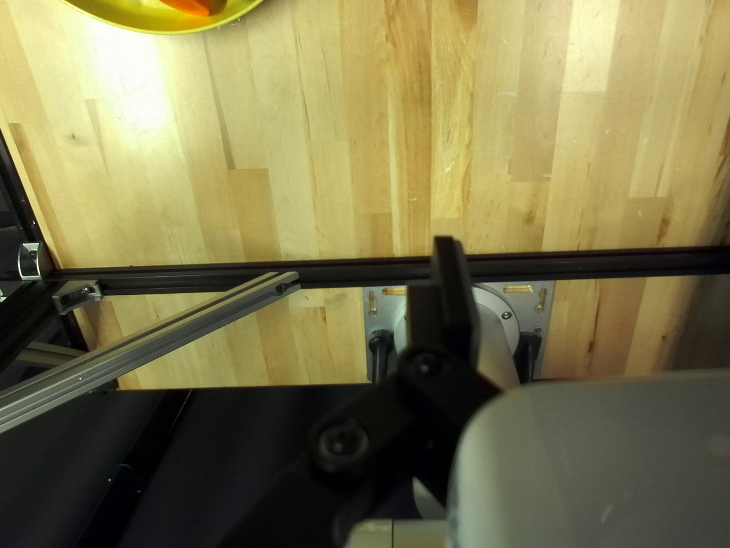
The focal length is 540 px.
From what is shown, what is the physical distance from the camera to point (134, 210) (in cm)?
50.0

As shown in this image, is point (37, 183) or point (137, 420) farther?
point (137, 420)

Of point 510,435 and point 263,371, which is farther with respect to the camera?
point 263,371

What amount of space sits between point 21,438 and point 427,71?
77.8 cm

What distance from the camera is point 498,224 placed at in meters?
0.490

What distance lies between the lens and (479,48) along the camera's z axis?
414 mm

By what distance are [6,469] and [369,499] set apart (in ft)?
2.807

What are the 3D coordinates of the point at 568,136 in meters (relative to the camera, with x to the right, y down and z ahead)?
(0.172, -0.116, 0.445)

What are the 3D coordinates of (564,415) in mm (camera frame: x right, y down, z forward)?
(27, 19, 71)

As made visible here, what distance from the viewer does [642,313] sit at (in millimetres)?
531

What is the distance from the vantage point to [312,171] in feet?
1.550

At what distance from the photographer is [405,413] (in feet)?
0.324

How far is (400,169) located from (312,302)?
0.163m

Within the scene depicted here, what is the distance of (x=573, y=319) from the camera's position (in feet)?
1.770

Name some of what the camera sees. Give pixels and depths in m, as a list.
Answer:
- grey metal brace (111, 357): 0.400 m
- black frame rail (618, 266): 0.492 m

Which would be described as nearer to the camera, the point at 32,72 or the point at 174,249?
the point at 32,72

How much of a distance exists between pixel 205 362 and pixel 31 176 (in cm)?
24.0

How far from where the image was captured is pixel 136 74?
0.438 meters
